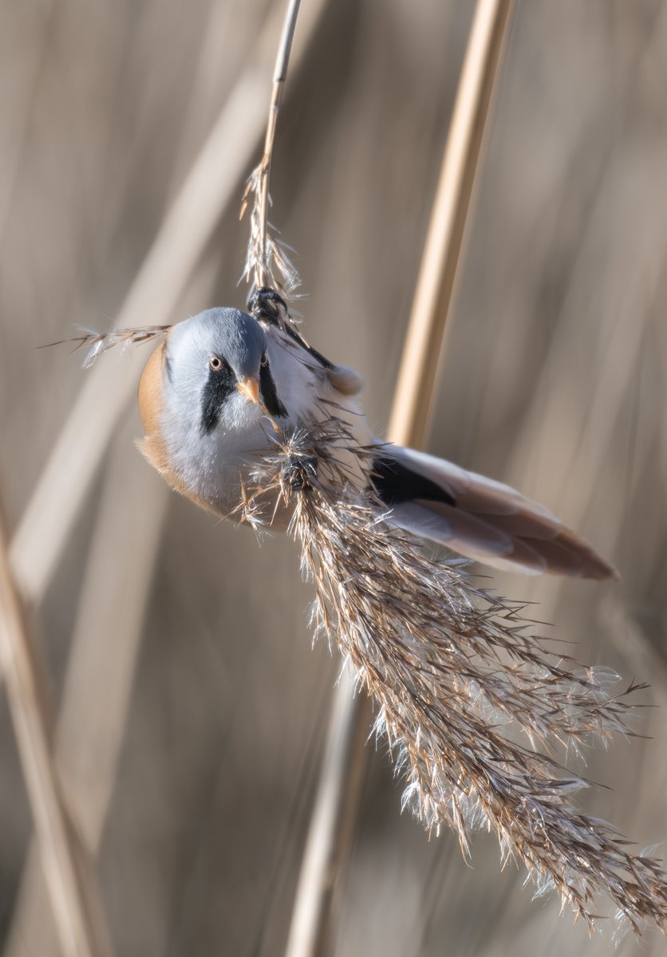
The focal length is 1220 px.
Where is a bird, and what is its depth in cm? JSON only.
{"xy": [302, 387], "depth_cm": 29.6}
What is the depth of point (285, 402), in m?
0.289
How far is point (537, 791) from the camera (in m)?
0.240
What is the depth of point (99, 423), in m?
0.369
